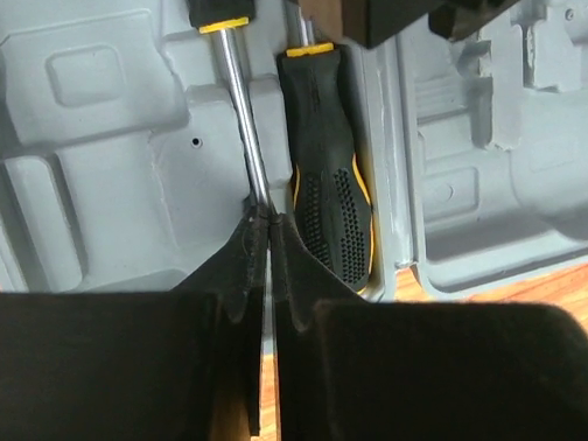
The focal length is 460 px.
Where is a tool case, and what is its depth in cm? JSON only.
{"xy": [75, 91], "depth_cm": 13.3}
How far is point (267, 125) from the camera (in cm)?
13.2
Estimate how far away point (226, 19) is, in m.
0.123
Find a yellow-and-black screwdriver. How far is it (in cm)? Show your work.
Position in the image: (331, 198)
Edge pixels: (291, 155), (355, 148)
Size in pixels = sqrt((355 - 291)^2 + (155 - 148)^2) = 64 px
True size ≈ 1.9 cm
Distance from the camera = focal length * true size / size in pixels = 460 * 1.9 / 64 = 13.7 cm
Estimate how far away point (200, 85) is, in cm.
13.4
